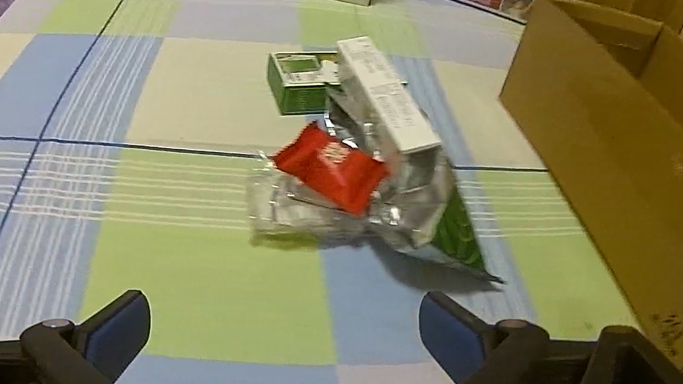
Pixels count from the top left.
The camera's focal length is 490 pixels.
To get the small green box at column 299, row 83 onto the red snack packet, is the required image direction down or up?
A: down
B: up
A
which direction does the silver foil bag at column 411, row 195 need to be dragged to reach the small green box at column 299, row 83, right or left?
A: right
B: left
B
Vertical direction only, in the image: which way is the small green box at column 299, row 83 from the silver foil bag at column 411, row 195, up or down?
A: down
B: up
B
is the red snack packet down or up from the long white carton at column 388, row 96 in the photo? pick one
A: up
B: down
B
Is the red snack packet too wide relative to a 0.068 meters gripper opening?
A: No
B: Yes
A
